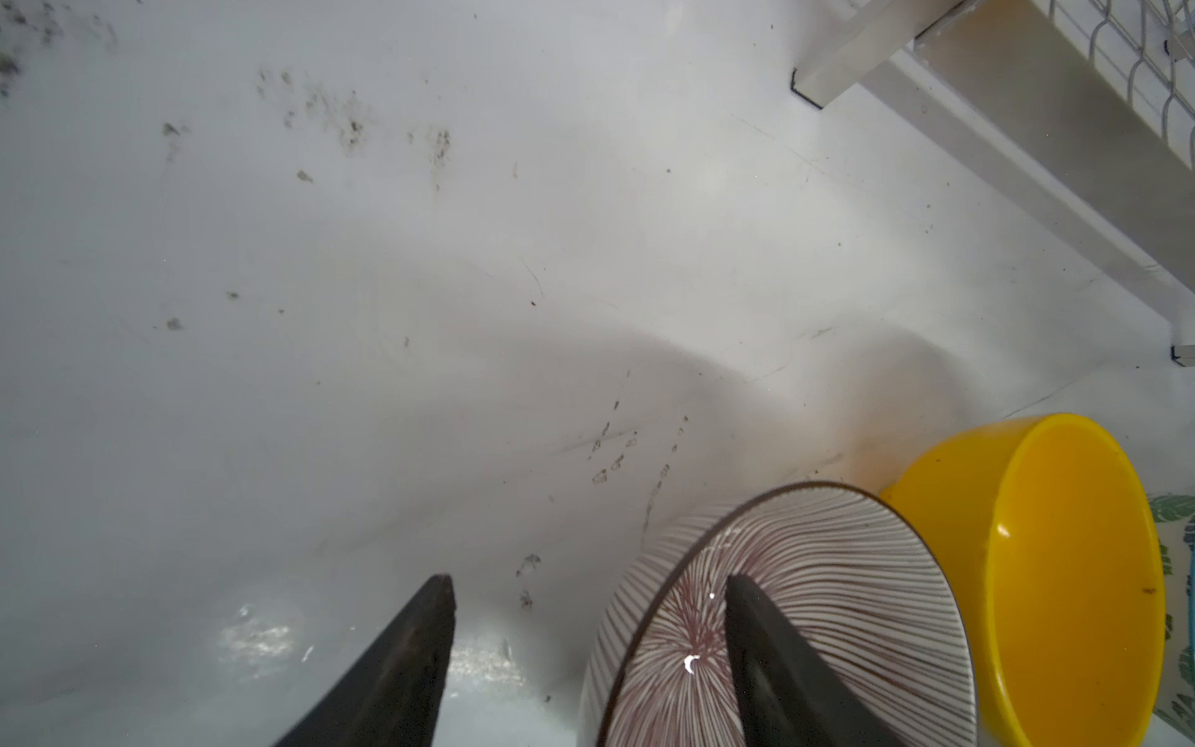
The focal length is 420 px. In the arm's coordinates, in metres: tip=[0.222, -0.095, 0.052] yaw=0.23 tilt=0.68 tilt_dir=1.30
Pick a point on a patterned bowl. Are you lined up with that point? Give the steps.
Patterned bowl: pixel (848, 571)
Going straight down, the gripper lands at: (544, 548)
Gap right in the image: about 0.093 m
Gap up in the image: about -0.008 m
Image right, in the arm's axes = (cos(yaw), sin(yaw)) = (cos(0.23), sin(0.23)) = (0.974, 0.228)
Image up, in the arm's axes = (-sin(yaw), cos(yaw)) = (-0.228, 0.974)
Move = gap right * image right + gap up * image up = 0.093 * (0.974, 0.228) + (-0.008) * (-0.228, 0.974) = (0.092, 0.013) m
Goal = tip + move = (0.222, -0.095) + (0.092, 0.013) = (0.314, -0.082) m
Distance to move = sqrt(0.092^2 + 0.013^2) = 0.093 m
Lined up (within 0.02 m)? 0.093 >= 0.02, so no
